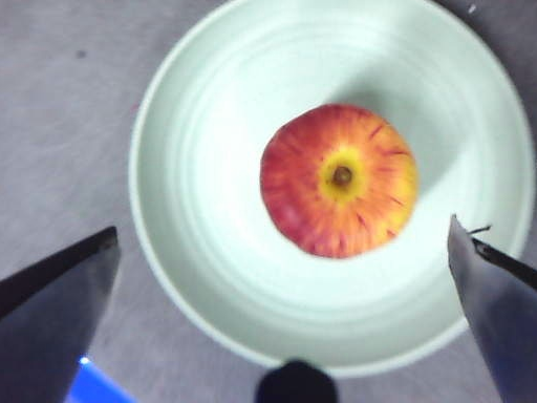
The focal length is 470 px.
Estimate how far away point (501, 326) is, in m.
0.108
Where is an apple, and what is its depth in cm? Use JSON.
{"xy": [340, 179], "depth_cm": 19.3}
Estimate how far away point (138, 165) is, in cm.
24.9
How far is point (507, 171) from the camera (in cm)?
23.3
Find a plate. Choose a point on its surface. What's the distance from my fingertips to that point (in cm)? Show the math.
Where the fingertips would meet: at (289, 240), depth ≈ 13.4 cm
Plate: at (217, 99), depth ≈ 25.7 cm
Forward = object depth - fingertip depth = 25.7 - 13.4 = 12.3 cm
Right of the fingertips ≈ -3.9 cm
Down from the fingertips ≈ -5.3 cm
Distance = √(forward² + right² + down²) = √(12.3² + (-3.9)² + (-5.3)²) = 13.9 cm
